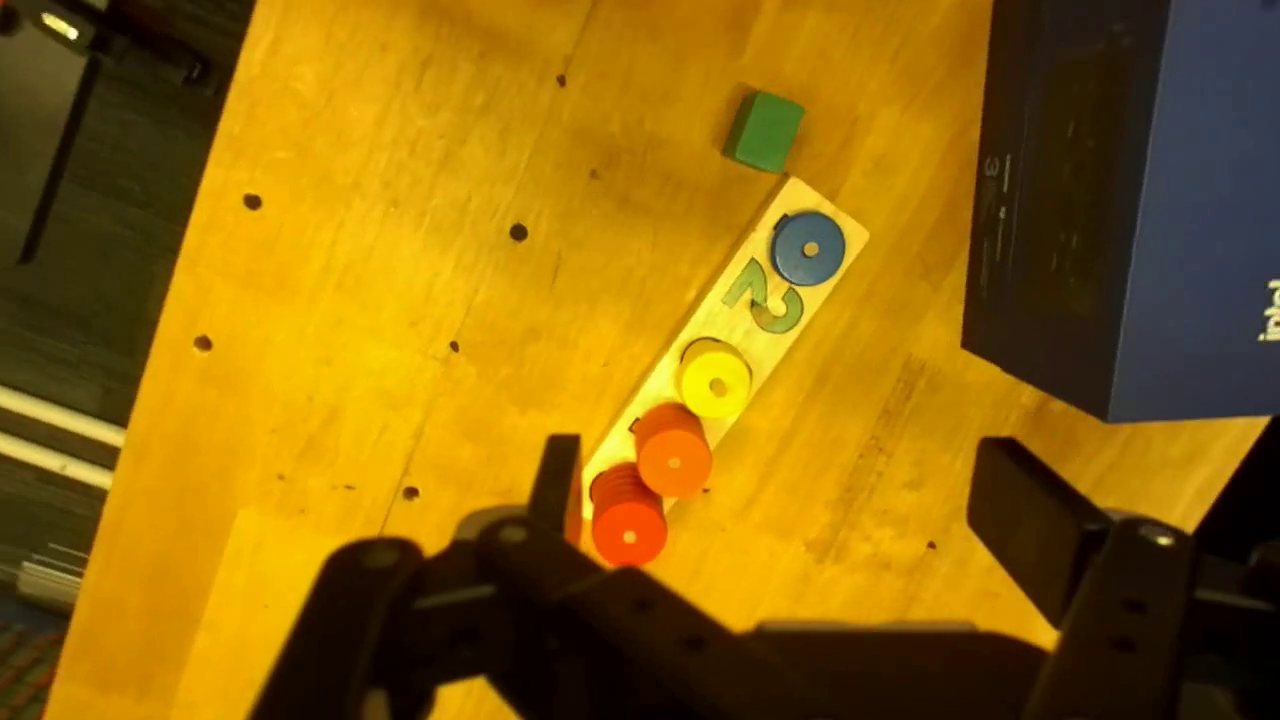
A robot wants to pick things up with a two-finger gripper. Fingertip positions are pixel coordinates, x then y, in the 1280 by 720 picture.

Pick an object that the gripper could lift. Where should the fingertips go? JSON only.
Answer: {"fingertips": [[658, 324], [772, 398]]}

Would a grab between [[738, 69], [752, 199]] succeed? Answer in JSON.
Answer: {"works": true}

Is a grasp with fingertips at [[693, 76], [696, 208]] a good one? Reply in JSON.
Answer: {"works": false, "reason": "slips"}

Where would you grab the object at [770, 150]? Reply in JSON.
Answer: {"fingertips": [[711, 117], [799, 149]]}

